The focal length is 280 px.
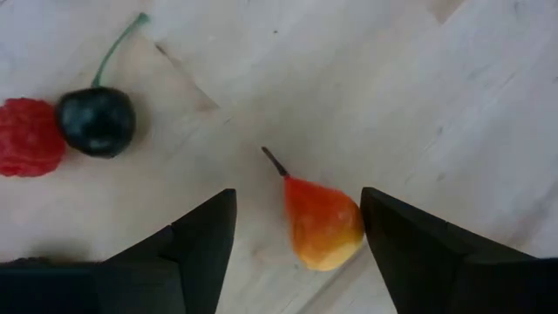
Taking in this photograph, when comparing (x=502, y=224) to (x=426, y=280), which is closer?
(x=426, y=280)

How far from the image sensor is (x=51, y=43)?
0.330 ft

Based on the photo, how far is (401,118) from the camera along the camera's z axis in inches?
4.86

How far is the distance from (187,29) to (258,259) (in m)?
0.097

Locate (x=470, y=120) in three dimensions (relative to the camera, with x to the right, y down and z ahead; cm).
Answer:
(8.8, -1.6, 12.8)

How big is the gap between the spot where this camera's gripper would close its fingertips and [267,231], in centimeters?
2.3

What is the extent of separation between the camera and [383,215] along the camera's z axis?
0.291 ft

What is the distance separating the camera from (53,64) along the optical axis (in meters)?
0.101

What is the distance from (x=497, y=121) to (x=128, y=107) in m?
0.157

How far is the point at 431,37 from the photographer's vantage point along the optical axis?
121 millimetres

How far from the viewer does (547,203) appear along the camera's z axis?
14.0 cm

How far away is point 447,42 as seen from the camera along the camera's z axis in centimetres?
12.3

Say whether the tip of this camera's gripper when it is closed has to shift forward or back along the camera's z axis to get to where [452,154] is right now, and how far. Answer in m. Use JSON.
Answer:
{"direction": "forward", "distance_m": 0.020}

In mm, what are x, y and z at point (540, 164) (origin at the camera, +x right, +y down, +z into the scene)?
(128, 4, 137)

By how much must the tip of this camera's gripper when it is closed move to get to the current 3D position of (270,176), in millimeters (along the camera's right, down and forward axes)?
(-13, -10, 9)

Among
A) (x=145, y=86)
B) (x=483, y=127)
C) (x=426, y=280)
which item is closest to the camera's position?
(x=426, y=280)

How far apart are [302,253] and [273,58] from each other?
0.075 m

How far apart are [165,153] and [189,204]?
0.023 metres

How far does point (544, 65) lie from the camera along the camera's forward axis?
131 mm

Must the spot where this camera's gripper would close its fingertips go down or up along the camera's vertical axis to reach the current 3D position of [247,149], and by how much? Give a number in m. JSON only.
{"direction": "up", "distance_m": 0.021}

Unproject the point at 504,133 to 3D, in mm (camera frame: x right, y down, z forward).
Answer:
(107, -10, 132)

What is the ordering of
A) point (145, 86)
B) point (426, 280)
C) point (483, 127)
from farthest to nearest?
point (483, 127)
point (145, 86)
point (426, 280)

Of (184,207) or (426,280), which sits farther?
(184,207)

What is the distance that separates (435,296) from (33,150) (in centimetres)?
12.3

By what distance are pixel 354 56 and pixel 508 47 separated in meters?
0.074

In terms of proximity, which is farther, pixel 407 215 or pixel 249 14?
pixel 249 14

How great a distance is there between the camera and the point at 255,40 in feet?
0.364
